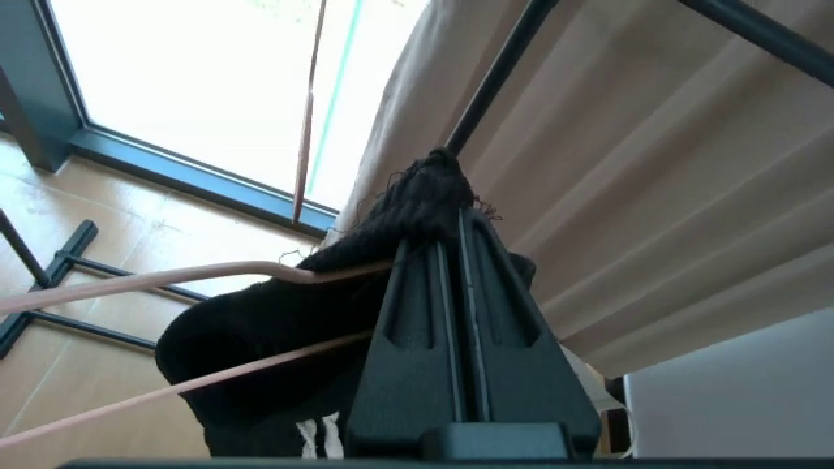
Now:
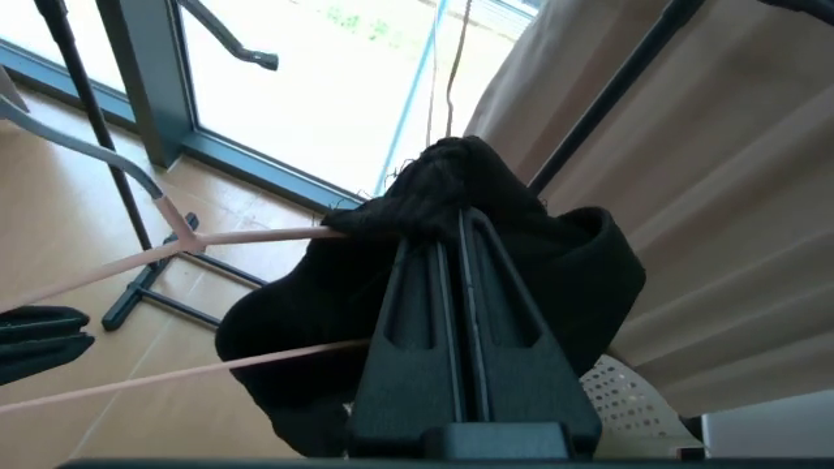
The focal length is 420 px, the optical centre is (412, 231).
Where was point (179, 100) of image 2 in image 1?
[59, 94]
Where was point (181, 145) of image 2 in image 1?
[69, 144]
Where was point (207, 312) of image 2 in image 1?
[115, 328]
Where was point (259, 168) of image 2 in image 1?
[168, 167]
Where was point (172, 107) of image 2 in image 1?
[51, 102]
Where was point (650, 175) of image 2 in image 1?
[557, 154]
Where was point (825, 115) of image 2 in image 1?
[703, 91]
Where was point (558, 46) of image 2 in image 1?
[453, 26]
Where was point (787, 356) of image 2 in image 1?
[690, 315]
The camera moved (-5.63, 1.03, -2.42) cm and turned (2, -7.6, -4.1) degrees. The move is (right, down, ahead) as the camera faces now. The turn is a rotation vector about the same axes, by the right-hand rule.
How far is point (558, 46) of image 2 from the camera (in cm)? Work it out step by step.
Match in image 1: (453, 26)
Lens distortion: small
With the camera's turn undone = (453, 26) rotated by (-2, 7.6, 4.1) degrees = (523, 45)
Shift in x = 523 − 558 = -35 px
Pixels from centre = 523 − 412 = 111 px
Depth = (focal length × move right − pixels from centre × move ahead) / shift = (420 × (-5.63) − 111 × (-2.42)) / (-35) = (-2364.6 − (-268.62)) / (-35) = -2095.98 / (-35) = 59.9 cm
